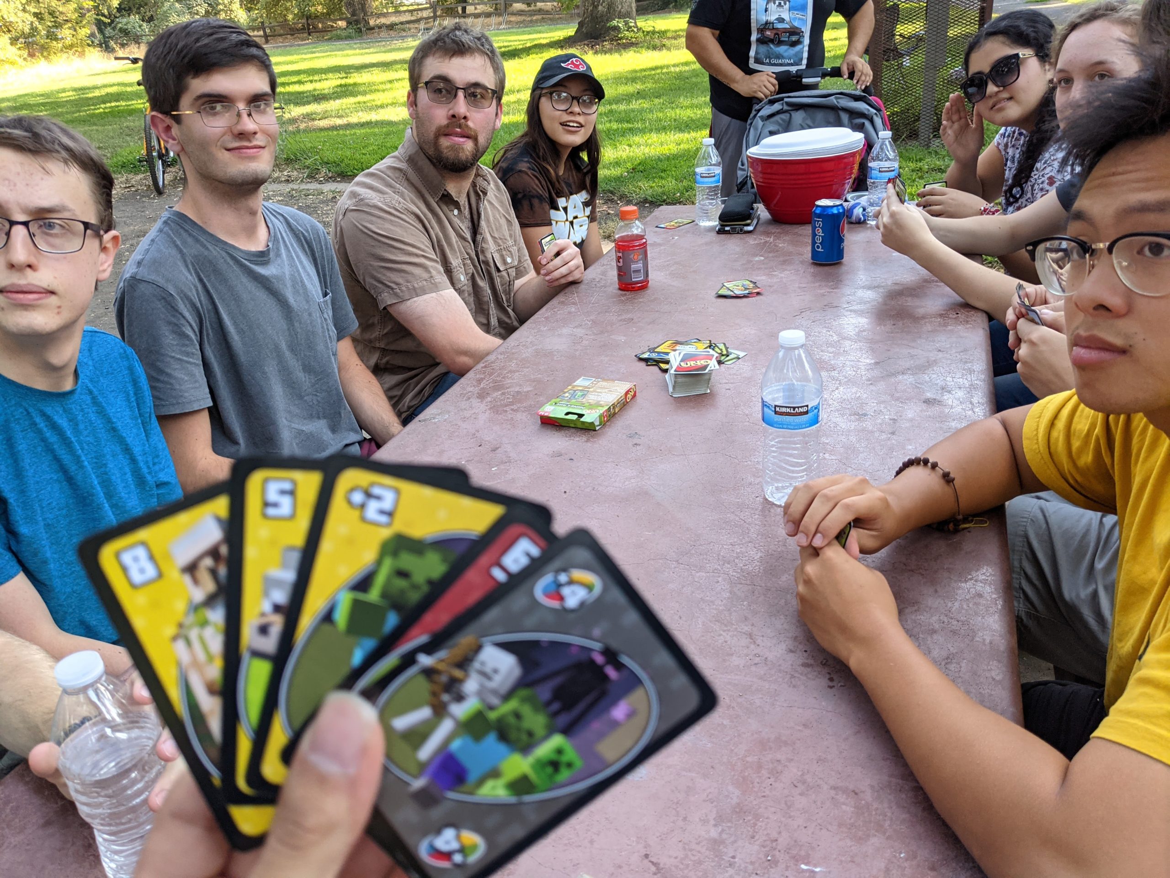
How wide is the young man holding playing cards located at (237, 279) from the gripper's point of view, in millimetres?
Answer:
I'd say 364 millimetres.
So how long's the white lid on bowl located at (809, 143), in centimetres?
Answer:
Maybe 25.5 centimetres.
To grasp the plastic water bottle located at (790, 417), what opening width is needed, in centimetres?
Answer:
About 7.3 centimetres.
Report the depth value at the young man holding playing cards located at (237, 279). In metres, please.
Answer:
I'd estimate 1.867 metres.
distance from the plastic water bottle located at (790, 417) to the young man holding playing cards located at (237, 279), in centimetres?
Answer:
Approximately 91.9 centimetres.
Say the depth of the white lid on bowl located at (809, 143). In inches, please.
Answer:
100.0 inches.
